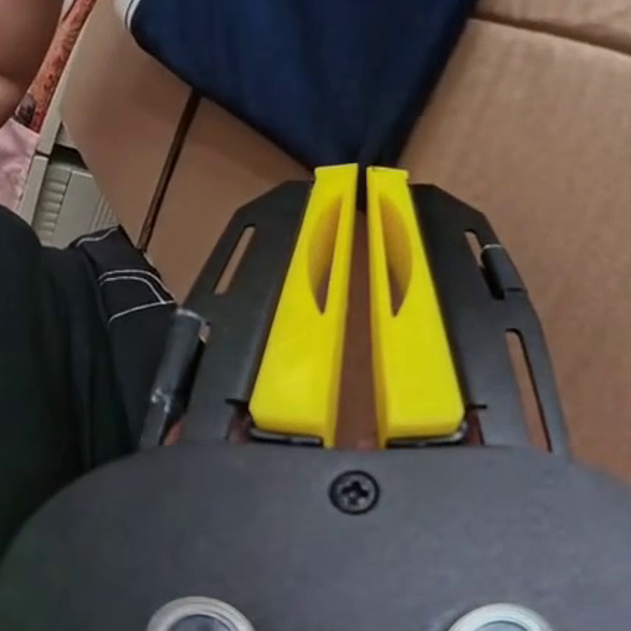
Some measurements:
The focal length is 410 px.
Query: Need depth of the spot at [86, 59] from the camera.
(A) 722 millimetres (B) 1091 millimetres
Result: A
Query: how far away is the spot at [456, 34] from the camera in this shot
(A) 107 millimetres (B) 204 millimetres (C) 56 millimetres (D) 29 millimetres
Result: B
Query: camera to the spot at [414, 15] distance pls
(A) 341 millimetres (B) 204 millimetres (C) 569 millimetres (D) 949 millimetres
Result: B
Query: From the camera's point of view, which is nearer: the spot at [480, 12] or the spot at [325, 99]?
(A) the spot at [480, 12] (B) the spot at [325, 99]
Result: A
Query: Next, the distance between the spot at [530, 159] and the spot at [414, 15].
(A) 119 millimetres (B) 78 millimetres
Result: A
